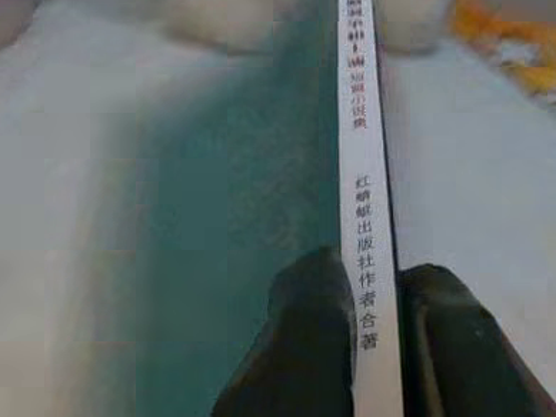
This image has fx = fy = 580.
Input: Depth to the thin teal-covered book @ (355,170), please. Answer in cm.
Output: The thin teal-covered book @ (355,170) sits 10.4 cm from the camera.
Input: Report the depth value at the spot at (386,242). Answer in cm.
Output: The spot at (386,242) is at a depth of 9.3 cm.
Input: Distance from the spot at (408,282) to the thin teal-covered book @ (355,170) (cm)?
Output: Taking depth into account, the thin teal-covered book @ (355,170) and the spot at (408,282) are 2.5 cm apart.
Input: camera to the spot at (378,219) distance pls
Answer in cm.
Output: From the viewpoint of this photo, the spot at (378,219) is 9.6 cm away.
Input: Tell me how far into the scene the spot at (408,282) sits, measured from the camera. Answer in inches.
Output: The z-distance from the camera to the spot at (408,282) is 3.5 in.
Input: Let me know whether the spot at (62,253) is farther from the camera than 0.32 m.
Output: Yes
